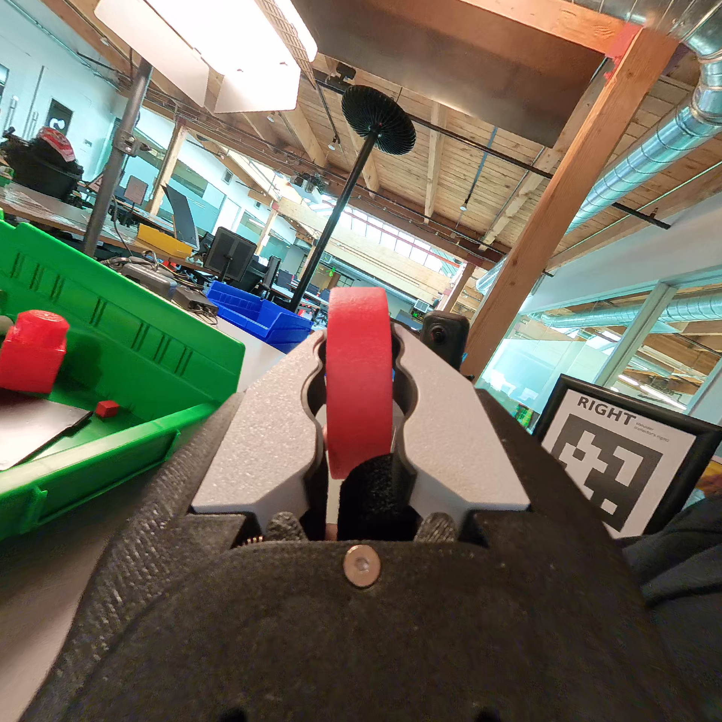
The depth of pixel (x=498, y=87) is 1.89 m.
In terms of distance to the camera, between pixel (x=425, y=379) and pixel (x=338, y=2) the larger belongs to pixel (x=338, y=2).
Of pixel (x=582, y=170) and pixel (x=631, y=197), the shallower in depth is pixel (x=582, y=170).
As for pixel (x=305, y=87) and pixel (x=332, y=219), the farther away is pixel (x=305, y=87).
The estimated distance from pixel (x=338, y=2) to pixel (x=498, y=87) is 1.22 m.
